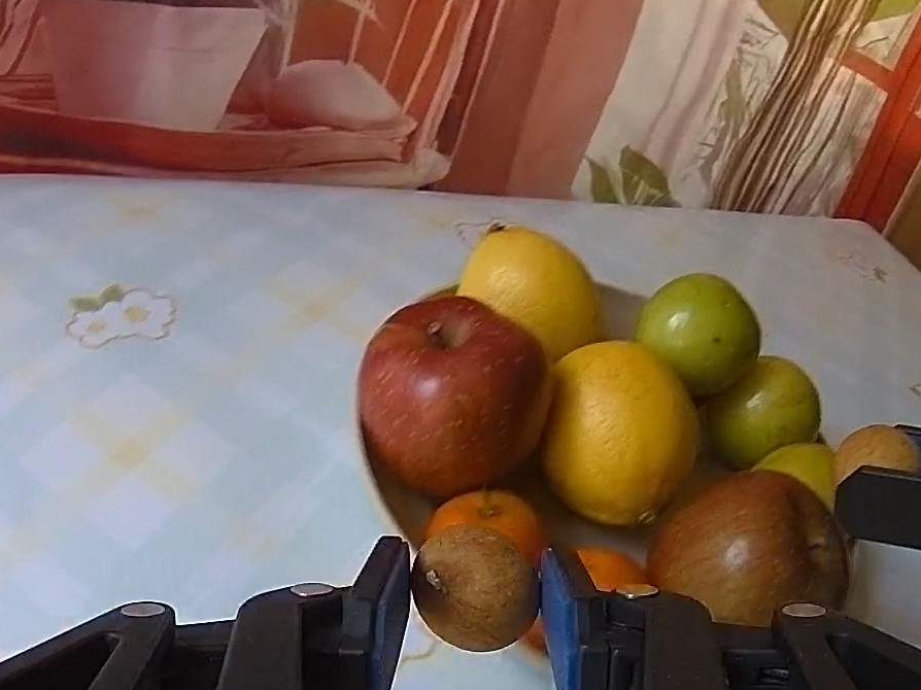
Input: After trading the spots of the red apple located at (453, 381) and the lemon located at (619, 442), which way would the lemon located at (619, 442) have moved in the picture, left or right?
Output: Left.
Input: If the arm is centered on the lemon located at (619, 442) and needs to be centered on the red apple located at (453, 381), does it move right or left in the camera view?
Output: Left.
